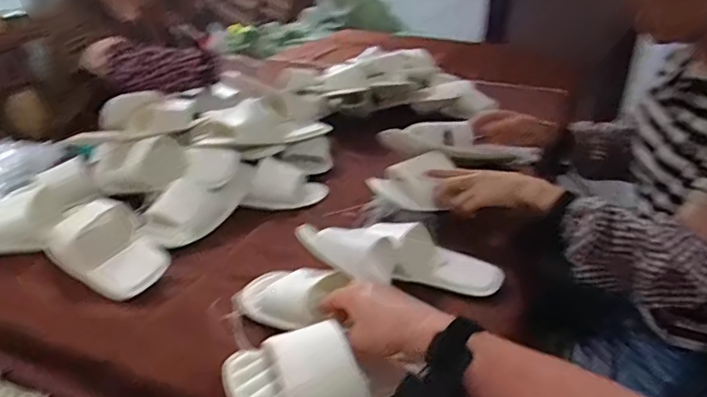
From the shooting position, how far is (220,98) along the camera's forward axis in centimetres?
128.1

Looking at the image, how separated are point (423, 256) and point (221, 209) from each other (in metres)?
0.317

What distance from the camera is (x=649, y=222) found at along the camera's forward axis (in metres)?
0.710

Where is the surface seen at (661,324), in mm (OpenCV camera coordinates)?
(463, 190, 798)

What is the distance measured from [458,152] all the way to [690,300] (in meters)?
0.398

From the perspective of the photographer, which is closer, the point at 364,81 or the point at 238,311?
the point at 238,311

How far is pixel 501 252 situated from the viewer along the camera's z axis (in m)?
0.818

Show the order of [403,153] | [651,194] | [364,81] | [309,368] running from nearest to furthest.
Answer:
[309,368]
[651,194]
[403,153]
[364,81]

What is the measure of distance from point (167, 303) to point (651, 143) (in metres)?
0.743

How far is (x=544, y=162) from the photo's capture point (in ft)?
3.438

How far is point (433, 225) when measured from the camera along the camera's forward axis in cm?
85.7

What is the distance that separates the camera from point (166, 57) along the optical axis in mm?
1165

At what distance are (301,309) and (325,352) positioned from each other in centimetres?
9.0

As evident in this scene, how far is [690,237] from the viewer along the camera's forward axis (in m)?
0.667

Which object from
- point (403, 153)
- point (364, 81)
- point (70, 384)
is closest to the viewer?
point (70, 384)

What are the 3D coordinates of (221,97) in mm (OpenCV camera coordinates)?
(-317, -243, 1279)

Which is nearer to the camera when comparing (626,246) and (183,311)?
(183,311)

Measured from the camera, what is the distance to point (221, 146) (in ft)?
2.966

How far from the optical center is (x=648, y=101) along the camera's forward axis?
864 mm

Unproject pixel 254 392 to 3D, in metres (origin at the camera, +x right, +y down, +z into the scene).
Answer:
(-0.094, 0.183, 0.501)

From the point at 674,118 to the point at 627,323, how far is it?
316 mm

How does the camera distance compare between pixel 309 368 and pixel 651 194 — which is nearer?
pixel 309 368

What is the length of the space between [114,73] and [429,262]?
2.736ft
